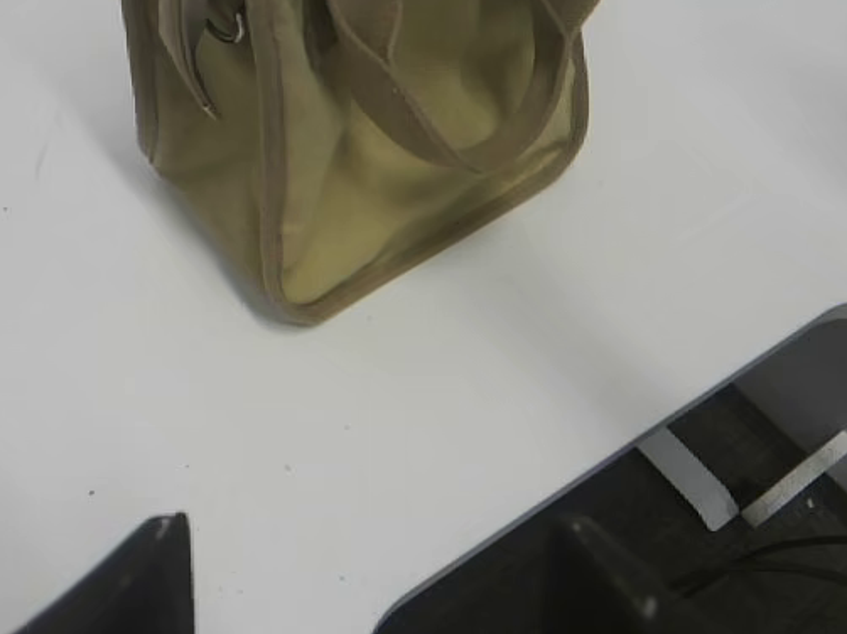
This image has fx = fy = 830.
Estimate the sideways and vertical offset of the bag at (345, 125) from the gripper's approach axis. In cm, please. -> 1 centimetre left / 4 centimetres up
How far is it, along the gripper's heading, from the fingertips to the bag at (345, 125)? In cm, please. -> 27 centimetres
